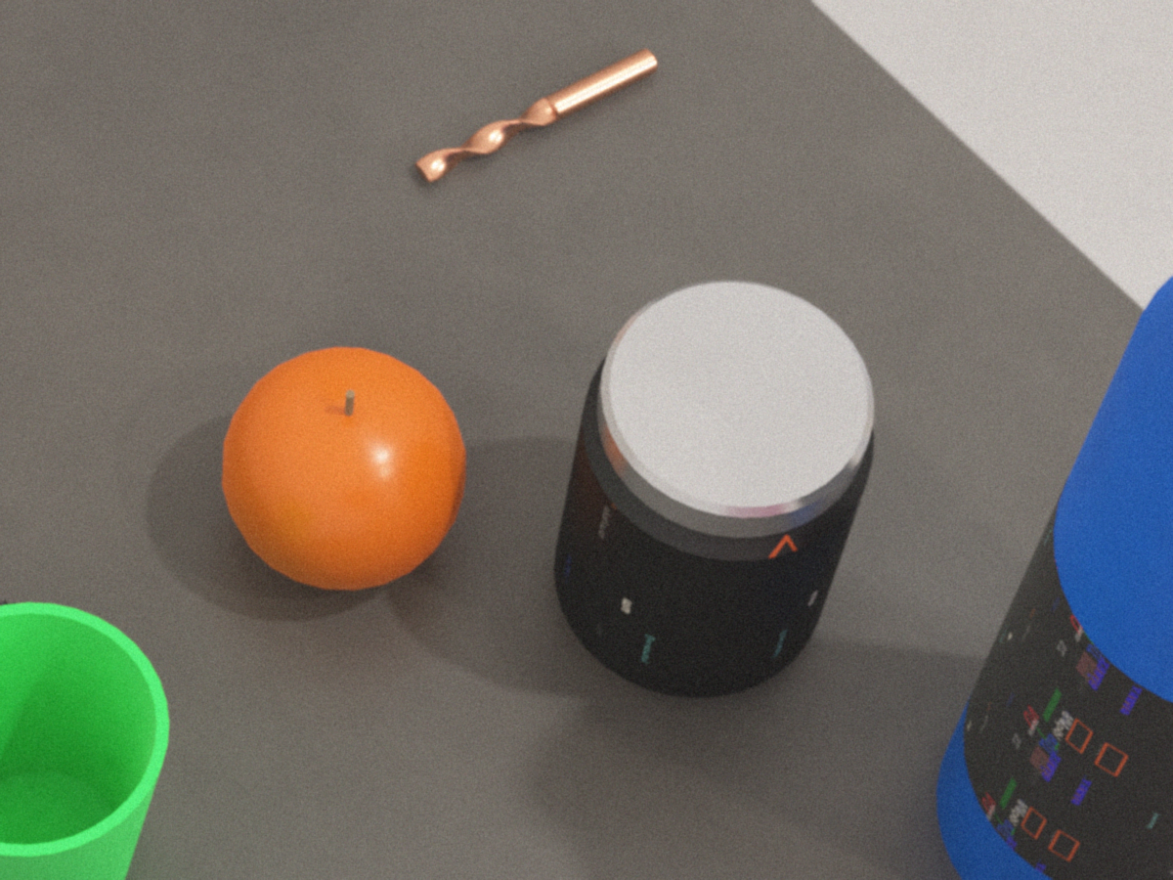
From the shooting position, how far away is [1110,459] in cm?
80.8

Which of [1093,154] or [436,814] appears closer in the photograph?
[436,814]

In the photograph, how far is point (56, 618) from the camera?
2.981ft

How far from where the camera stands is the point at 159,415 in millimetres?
1031

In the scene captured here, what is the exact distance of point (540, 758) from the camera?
0.989 metres

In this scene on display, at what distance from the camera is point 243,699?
988 mm

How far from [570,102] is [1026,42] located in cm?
87.8

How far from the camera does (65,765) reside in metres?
0.963

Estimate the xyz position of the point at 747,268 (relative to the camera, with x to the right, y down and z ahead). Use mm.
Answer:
(49, -52, 1077)

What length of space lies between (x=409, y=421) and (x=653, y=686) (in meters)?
0.104

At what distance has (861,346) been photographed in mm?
1067

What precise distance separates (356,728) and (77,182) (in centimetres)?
20.0

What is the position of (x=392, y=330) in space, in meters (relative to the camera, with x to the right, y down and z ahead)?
(-0.058, -0.033, 1.053)

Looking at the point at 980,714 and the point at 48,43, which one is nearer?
the point at 980,714

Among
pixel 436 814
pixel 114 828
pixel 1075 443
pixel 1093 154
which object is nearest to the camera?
pixel 114 828

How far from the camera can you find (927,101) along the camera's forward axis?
1.900 metres

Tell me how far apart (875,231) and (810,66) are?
0.064 m
